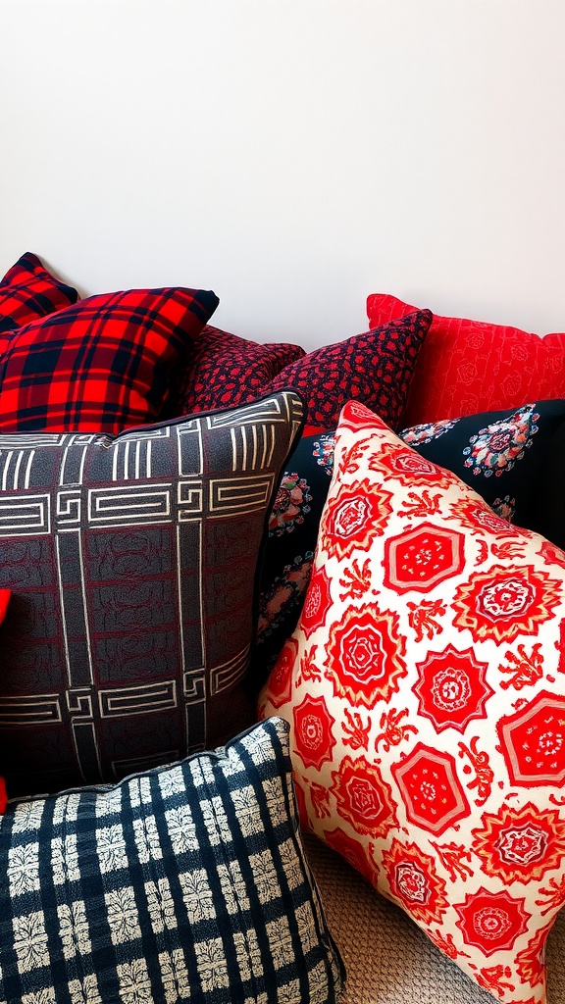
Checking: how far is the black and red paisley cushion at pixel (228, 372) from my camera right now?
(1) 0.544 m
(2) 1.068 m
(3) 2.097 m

3

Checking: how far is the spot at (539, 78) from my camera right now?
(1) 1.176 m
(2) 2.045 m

2

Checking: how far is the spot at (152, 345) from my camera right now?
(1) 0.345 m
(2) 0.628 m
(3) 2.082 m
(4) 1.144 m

3

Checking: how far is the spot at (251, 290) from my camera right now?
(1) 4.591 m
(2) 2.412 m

2

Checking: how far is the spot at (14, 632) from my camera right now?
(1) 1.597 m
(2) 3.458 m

1

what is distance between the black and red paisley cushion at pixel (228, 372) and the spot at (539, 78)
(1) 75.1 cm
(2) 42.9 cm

1

